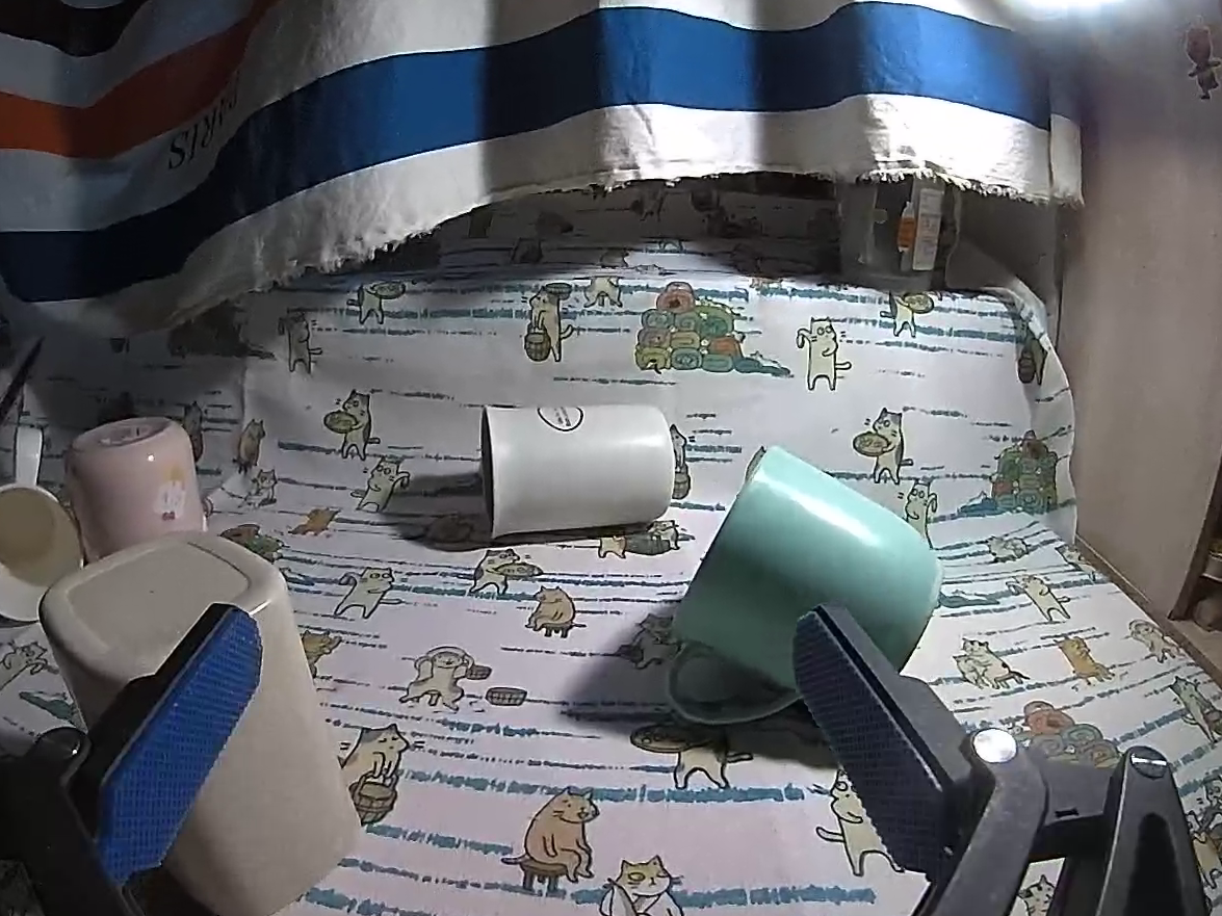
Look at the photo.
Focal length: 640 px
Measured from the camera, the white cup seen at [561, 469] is 0.363 m away.
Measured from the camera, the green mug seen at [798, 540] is 0.211 m away.
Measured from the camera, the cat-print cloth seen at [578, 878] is 0.161 m away.
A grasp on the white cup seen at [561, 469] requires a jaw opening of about 0.073 m.
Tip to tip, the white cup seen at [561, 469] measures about 0.114 m.
